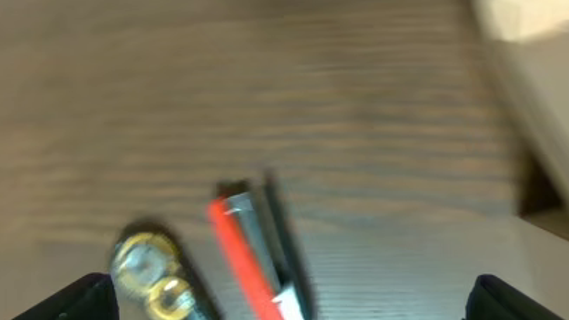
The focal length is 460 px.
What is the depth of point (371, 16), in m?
0.296
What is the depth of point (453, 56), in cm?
29.1
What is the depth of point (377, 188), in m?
0.295
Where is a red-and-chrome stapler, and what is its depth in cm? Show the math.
Pixel: (247, 215)
Edges: (235, 274), (298, 252)
Span in the image = √((298 - 235)² + (274 - 252)²) = 67 px
Actual span ≈ 4.3 cm
Depth = focal length × actual span / span in the image = 460 × 4.3 / 67 = 29.5 cm
